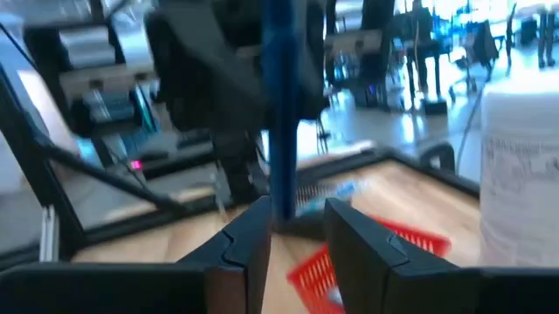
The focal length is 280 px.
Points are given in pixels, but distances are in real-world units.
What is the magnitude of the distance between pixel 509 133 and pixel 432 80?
4.472 m

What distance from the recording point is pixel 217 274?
0.127ft

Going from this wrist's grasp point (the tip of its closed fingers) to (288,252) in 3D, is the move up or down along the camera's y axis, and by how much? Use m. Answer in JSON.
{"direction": "down", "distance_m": 0.127}

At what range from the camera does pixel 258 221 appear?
0.266 feet

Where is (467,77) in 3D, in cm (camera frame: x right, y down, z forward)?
(277.8, -118.3, 408.6)

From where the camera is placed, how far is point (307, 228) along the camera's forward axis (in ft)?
1.432

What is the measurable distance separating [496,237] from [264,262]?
29.6 centimetres

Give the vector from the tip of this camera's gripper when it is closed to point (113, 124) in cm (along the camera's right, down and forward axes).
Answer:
(-10.0, -3.7, 4.4)

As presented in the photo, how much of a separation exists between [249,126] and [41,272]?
71mm

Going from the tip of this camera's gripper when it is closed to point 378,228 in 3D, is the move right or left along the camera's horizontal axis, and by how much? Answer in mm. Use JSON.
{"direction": "right", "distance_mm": 17}

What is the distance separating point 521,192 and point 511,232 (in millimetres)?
44

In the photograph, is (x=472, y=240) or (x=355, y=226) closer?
(x=355, y=226)

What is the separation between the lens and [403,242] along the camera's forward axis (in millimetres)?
70

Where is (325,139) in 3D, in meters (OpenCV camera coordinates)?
(0.220, -0.083, 1.295)

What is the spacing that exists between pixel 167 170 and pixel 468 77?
4632mm

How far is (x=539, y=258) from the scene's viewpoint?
248 mm

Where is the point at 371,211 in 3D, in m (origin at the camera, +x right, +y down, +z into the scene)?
(0.165, 0.093, 0.493)

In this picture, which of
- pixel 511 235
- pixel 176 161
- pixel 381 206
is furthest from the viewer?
pixel 176 161

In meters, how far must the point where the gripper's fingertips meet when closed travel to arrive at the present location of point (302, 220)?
0.334

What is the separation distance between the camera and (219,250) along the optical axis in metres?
0.063

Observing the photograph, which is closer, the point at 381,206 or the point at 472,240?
the point at 472,240

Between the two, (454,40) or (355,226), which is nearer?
(355,226)

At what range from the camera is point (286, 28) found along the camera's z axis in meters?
0.078

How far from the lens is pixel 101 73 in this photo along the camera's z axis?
13.4 cm

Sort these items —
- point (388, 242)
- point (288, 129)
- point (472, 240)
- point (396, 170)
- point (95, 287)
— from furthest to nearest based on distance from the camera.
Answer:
1. point (396, 170)
2. point (472, 240)
3. point (288, 129)
4. point (388, 242)
5. point (95, 287)

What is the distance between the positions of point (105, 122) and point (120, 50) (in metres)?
0.040

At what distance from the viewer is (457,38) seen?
3.933 meters
